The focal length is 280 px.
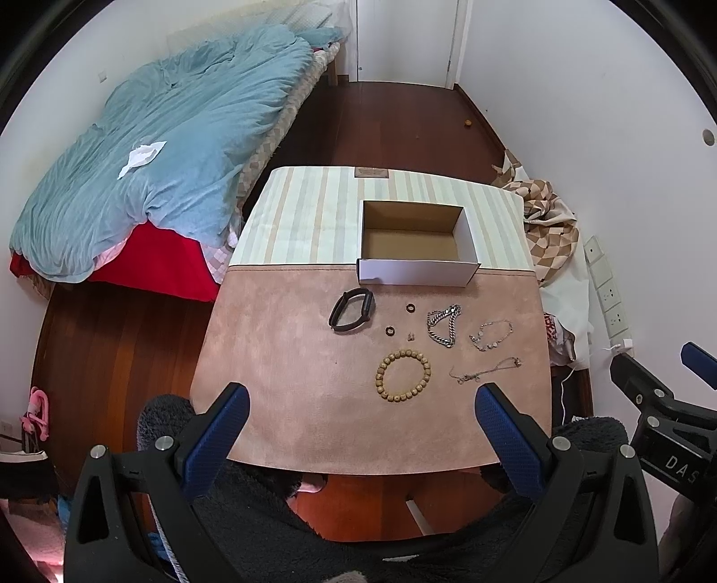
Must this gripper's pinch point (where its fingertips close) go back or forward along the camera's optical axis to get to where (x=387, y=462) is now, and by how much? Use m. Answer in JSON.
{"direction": "forward", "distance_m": 0.192}

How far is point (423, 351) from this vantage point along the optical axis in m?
0.391

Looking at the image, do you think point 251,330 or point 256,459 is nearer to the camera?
point 256,459

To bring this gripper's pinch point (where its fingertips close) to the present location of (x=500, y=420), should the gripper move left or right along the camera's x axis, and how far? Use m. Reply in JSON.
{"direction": "right", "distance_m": 0.053}

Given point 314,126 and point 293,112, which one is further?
point 314,126

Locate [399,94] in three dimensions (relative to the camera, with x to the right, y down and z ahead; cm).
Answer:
(31.1, -166.8, 171.0)

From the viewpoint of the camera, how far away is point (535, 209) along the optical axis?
0.785m

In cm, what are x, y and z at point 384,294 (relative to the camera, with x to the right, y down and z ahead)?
(3.8, -1.6, 43.1)

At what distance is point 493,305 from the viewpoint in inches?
16.65

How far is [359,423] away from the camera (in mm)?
347

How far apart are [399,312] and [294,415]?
21.7 cm

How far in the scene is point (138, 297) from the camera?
3.006 feet

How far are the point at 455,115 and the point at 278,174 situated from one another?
1.714 m

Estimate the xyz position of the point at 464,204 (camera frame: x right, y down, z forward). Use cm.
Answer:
(21.9, -21.1, 52.4)

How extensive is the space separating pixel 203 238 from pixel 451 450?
577 millimetres

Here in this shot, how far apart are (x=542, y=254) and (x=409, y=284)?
65.2 cm

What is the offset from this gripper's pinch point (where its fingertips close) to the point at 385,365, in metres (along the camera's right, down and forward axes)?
(0.035, 0.051, 0.247)

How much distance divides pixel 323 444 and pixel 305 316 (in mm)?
190

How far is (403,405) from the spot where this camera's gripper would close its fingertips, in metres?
0.257

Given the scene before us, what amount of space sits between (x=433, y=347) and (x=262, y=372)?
0.832 ft

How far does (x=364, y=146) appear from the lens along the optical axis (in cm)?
133.0

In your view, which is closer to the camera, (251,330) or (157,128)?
(251,330)

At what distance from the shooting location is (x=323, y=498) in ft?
2.104

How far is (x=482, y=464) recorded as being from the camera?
0.315 m

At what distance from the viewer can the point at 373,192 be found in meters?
0.533

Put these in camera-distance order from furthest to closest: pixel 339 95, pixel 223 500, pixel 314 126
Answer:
pixel 339 95 > pixel 314 126 > pixel 223 500

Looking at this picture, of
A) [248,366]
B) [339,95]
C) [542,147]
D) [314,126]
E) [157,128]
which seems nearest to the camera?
[248,366]
